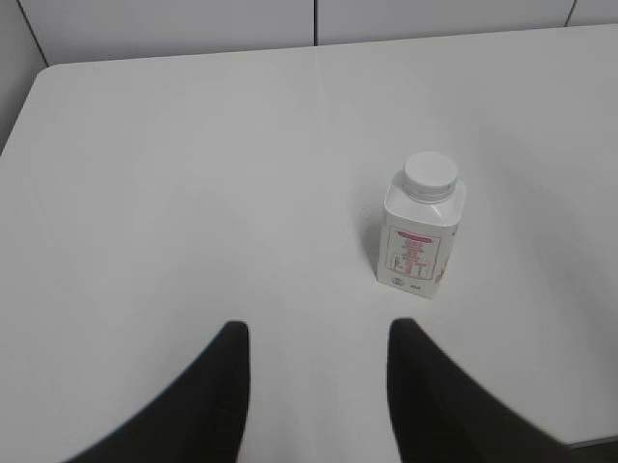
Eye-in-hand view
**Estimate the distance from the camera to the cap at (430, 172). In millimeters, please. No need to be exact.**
approx. 341 millimeters

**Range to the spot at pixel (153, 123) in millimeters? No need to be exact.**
approx. 577 millimeters

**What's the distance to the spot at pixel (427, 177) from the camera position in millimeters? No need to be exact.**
approx. 338 millimeters

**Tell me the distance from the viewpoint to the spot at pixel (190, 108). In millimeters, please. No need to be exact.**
approx. 600 millimeters

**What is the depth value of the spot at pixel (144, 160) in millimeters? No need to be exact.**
approx. 533 millimeters

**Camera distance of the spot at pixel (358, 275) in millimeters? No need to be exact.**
approx. 424 millimeters

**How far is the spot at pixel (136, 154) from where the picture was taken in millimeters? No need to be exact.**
approx. 541 millimeters

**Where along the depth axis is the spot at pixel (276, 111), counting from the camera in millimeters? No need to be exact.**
approx. 593 millimeters

